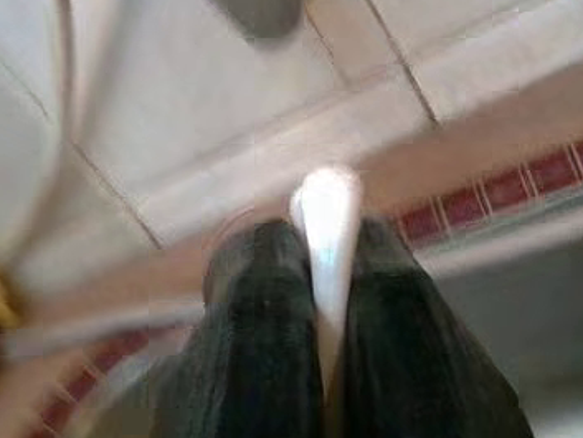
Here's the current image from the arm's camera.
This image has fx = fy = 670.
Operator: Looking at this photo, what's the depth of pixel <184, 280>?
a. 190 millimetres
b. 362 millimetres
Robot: b.
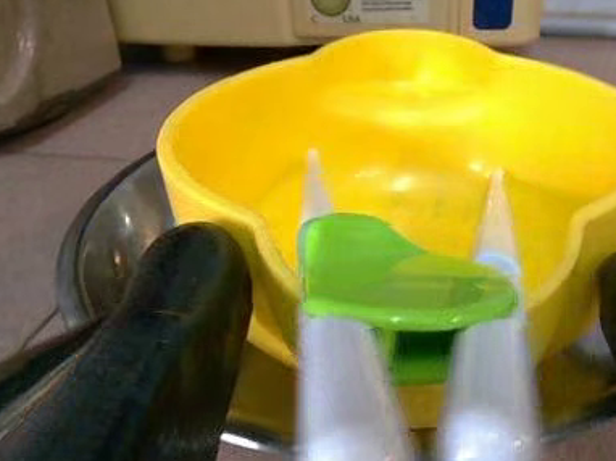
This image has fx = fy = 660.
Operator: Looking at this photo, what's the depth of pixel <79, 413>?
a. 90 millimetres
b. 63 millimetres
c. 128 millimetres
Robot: b.
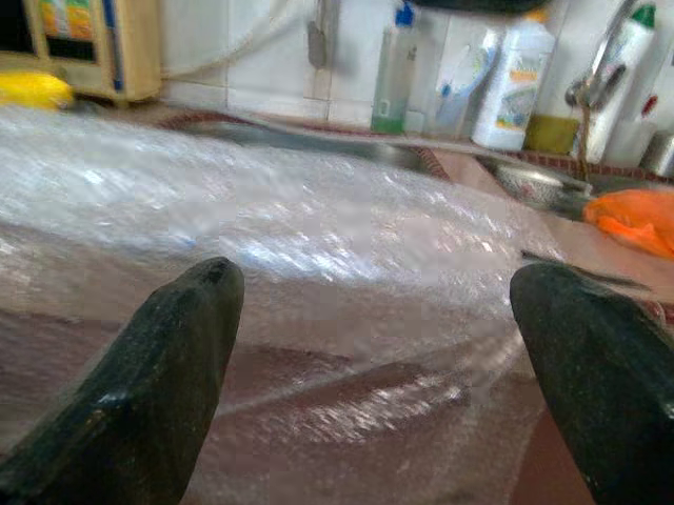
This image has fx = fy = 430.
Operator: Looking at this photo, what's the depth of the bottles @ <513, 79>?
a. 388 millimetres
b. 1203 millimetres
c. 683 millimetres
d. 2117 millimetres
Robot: c.
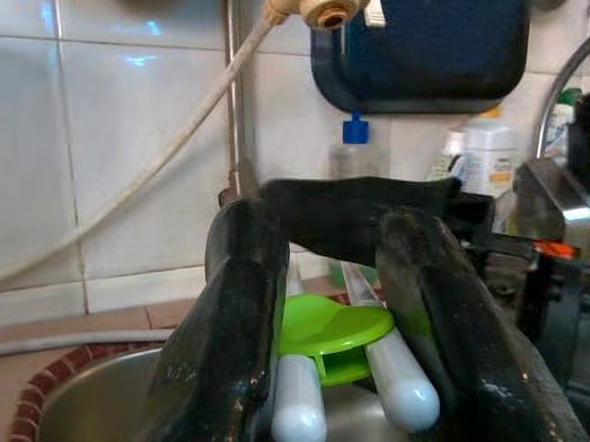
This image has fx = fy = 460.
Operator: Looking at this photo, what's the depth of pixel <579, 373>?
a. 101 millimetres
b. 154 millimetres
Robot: a.
